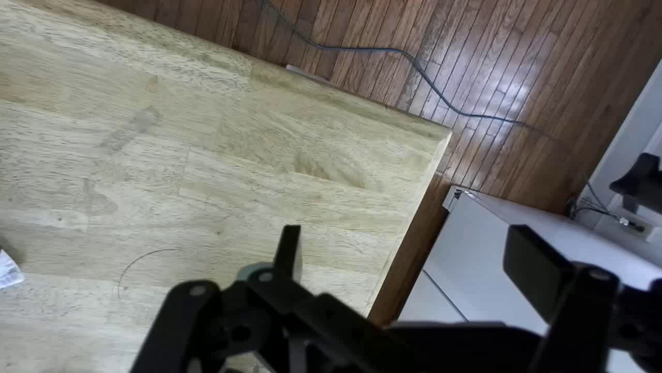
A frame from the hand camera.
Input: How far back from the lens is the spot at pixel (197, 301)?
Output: The spot at pixel (197, 301) sits about 4.0 inches away.
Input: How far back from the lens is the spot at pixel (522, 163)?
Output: The spot at pixel (522, 163) sits about 69.5 inches away.
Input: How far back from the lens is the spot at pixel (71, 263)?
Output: The spot at pixel (71, 263) sits about 17.2 inches away.
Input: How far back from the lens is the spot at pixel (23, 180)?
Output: The spot at pixel (23, 180) sits about 15.3 inches away.
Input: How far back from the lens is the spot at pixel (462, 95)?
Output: The spot at pixel (462, 95) sits about 60.5 inches away.
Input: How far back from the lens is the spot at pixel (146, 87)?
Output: The spot at pixel (146, 87) sits about 15.2 inches away.
